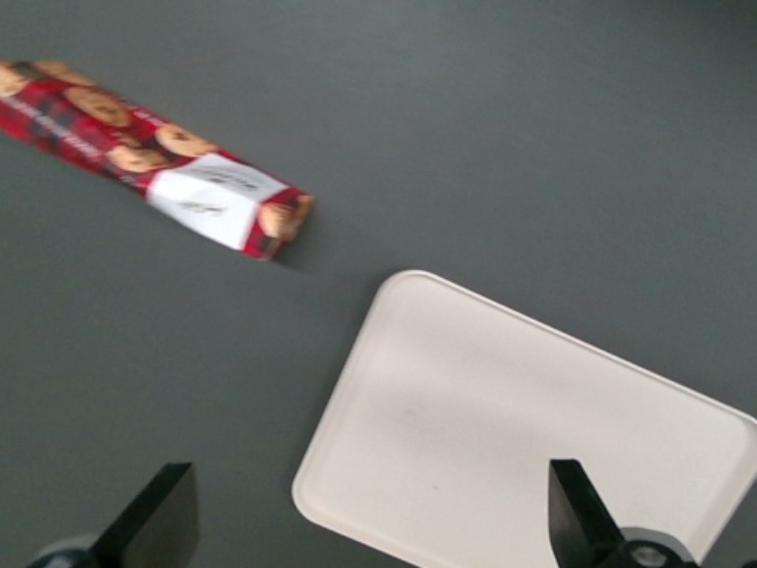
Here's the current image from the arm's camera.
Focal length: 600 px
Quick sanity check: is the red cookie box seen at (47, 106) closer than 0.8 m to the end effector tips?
yep

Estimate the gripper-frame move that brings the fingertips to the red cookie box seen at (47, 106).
left by 0.246 m, up by 0.124 m, forward by 0.287 m

